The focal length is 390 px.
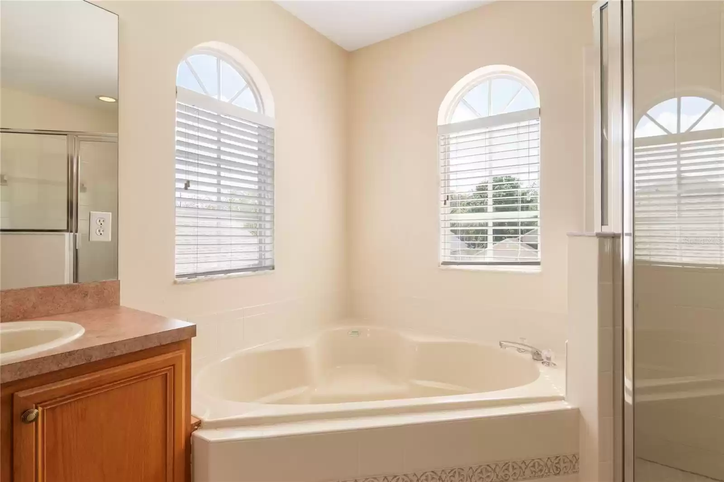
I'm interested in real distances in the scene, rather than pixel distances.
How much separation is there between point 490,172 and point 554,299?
865 millimetres

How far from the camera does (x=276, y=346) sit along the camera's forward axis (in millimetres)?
2344

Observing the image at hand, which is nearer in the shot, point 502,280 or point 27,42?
point 27,42

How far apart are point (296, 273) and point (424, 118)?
1.38 meters

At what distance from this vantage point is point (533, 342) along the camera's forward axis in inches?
91.0

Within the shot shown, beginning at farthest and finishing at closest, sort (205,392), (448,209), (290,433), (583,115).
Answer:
(448,209) > (583,115) > (205,392) > (290,433)

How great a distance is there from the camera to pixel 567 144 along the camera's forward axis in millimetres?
2211

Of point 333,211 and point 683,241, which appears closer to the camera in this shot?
point 683,241

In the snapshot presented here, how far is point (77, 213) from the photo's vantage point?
157 cm

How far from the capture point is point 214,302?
82.6 inches

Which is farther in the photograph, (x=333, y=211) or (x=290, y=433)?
(x=333, y=211)

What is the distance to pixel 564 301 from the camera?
2227mm

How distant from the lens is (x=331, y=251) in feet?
9.55

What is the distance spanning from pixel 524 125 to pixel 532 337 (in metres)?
1.29

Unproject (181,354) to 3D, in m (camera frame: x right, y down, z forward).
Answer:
(-0.60, 0.38, 1.31)

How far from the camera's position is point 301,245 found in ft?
8.68

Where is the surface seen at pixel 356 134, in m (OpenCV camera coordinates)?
(-0.04, -0.82, 3.02)

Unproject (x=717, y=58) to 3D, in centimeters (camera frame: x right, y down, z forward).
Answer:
(134, -69, 147)

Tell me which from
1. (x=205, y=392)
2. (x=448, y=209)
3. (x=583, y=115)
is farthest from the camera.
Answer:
(x=448, y=209)

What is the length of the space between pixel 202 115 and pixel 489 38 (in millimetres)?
1781

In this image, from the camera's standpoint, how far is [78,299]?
5.09 ft

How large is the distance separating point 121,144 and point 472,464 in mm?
1959

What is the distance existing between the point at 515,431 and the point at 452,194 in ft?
5.06
